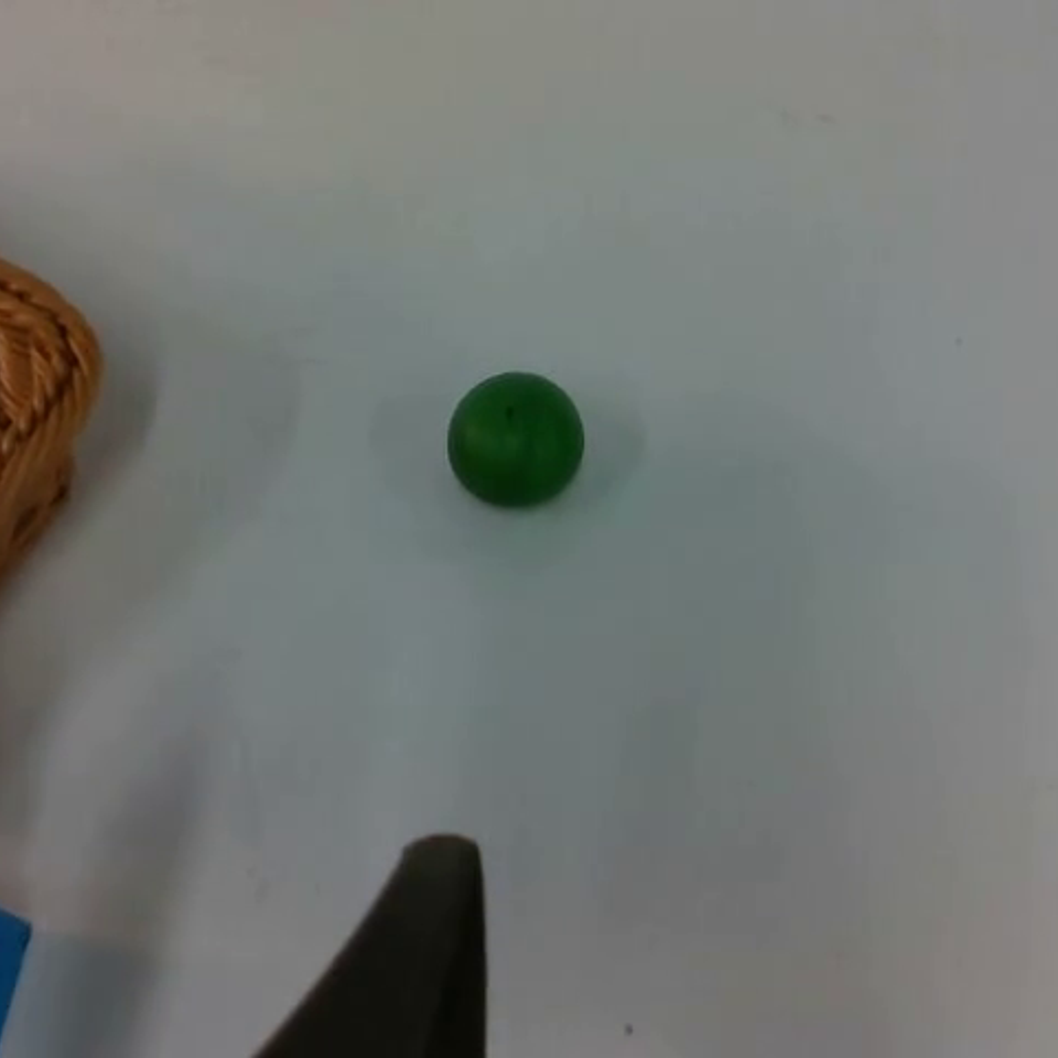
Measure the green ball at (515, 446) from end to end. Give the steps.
Real span ~ 4.3 cm
Edges: (515, 373), (515, 508)
Span in pixels = 508 - 373 = 135 px
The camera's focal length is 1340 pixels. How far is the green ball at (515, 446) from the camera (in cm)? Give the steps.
Distance = focal length * real span / span in pixels = 1340 * 4.3 / 135 = 42.7 cm
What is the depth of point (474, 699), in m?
0.420
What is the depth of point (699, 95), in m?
0.529
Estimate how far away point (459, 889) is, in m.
0.105
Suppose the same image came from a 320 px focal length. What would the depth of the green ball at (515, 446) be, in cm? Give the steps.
Distance = focal length * real span / span in pixels = 320 * 4.3 / 135 = 10.2 cm
